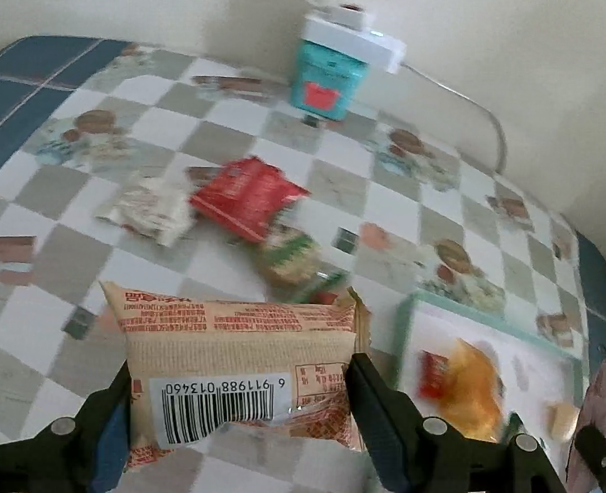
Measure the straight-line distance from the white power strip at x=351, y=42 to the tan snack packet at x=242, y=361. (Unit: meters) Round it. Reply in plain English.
A straight line from the white power strip at x=351, y=42 to the tan snack packet at x=242, y=361 would be 0.36m long.
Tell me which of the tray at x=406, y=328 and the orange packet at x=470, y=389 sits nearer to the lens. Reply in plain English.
In the comparison between the tray at x=406, y=328 and the orange packet at x=470, y=389, the closer to the camera is the orange packet.
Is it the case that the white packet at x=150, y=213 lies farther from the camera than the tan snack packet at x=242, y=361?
yep
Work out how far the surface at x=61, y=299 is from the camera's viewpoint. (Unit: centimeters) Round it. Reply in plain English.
From the lens, the surface at x=61, y=299 is about 22cm away.
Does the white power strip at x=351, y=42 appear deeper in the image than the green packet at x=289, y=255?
yep
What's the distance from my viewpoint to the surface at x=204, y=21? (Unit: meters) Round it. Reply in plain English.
From where the picture was taken, the surface at x=204, y=21 is about 0.39m away.
